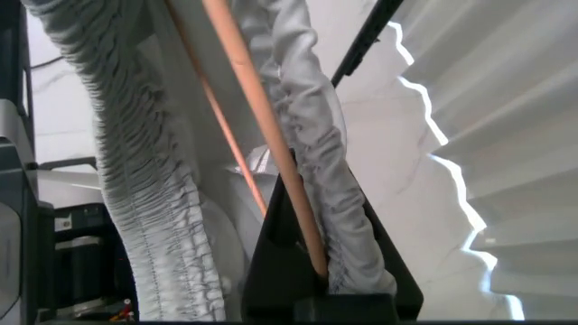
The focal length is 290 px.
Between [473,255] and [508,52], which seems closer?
[508,52]

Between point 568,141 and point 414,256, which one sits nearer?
point 568,141

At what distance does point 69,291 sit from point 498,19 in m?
1.54

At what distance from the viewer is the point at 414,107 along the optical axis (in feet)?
4.55

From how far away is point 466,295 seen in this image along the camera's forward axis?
1128 mm

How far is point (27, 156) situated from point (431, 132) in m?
1.42

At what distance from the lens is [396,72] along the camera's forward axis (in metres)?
1.43

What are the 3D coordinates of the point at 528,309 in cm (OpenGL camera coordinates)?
(88.3, -53.2, -105.4)

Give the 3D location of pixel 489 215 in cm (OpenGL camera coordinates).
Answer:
(81.2, -20.7, -115.8)

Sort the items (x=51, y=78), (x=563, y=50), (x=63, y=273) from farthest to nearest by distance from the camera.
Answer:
1. (x=51, y=78)
2. (x=563, y=50)
3. (x=63, y=273)

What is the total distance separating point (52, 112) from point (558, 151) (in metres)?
1.64

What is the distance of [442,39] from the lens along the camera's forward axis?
120.2 cm

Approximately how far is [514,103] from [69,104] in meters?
1.53

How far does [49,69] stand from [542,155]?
1703 mm

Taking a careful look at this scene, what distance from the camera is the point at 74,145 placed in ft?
3.13

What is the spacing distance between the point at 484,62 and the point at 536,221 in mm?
596

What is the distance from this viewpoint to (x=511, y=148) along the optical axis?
104.0cm

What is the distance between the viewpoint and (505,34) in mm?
994

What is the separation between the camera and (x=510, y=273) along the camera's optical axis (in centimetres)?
107.4

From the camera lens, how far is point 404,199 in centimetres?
121.3

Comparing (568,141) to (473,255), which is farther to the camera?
(473,255)

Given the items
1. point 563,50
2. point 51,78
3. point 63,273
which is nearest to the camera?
point 63,273

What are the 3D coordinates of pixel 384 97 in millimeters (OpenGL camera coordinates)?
(455, 308, -1368)
